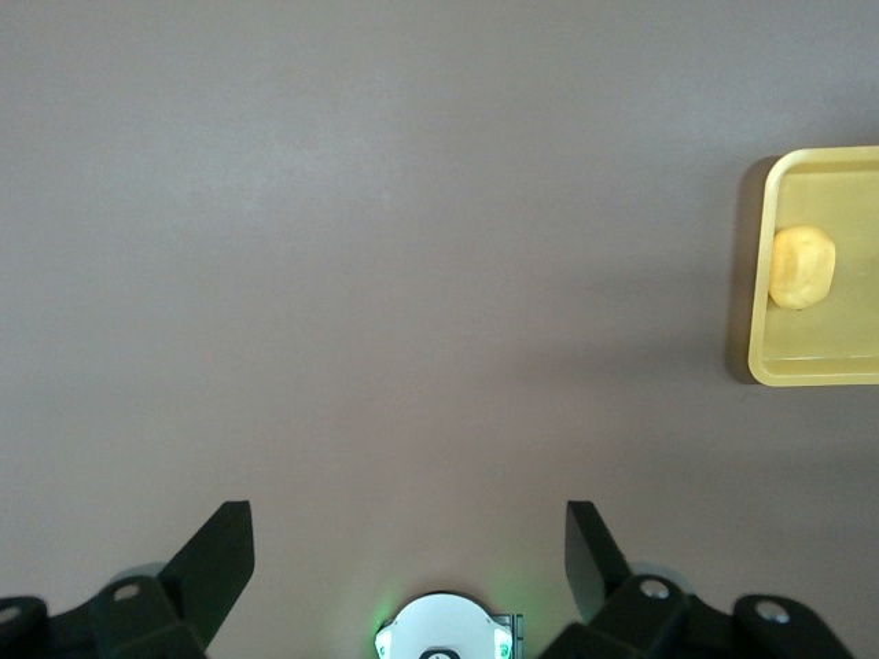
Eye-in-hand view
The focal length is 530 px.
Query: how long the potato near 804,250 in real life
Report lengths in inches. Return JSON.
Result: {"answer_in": 3.5}
